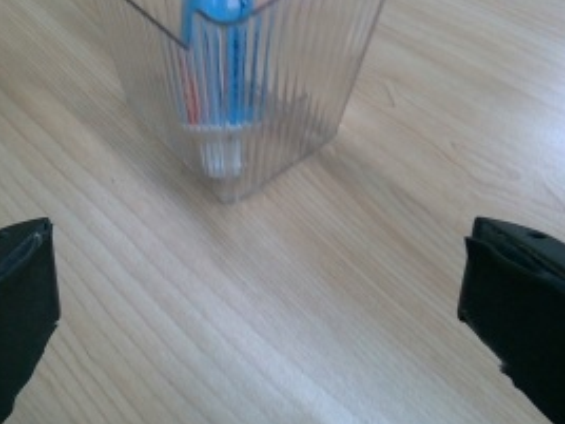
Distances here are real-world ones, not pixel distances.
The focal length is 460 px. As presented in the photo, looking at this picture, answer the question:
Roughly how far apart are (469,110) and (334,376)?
174mm

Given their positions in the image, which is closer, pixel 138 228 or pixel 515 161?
pixel 138 228

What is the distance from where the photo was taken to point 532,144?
26.6 cm

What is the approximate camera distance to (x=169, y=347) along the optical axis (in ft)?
0.61

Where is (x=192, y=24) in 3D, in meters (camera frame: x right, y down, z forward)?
(-0.029, -0.061, 0.146)

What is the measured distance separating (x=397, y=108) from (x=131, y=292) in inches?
7.04

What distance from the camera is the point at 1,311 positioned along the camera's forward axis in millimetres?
64

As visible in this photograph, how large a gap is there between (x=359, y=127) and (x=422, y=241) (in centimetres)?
7.4

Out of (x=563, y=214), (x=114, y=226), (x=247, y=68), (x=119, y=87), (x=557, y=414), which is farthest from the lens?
(x=119, y=87)

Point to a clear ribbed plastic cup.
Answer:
(243, 74)

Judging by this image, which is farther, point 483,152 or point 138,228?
point 483,152

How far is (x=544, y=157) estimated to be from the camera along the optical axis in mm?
261

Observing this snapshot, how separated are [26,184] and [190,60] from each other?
0.12m

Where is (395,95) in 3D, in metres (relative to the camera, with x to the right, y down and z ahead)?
(0.064, -0.068, 0.279)

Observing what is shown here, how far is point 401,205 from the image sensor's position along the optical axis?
0.24 m

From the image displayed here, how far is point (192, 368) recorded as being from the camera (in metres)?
0.18

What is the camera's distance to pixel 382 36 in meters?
0.31

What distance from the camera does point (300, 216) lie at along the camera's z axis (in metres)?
0.23
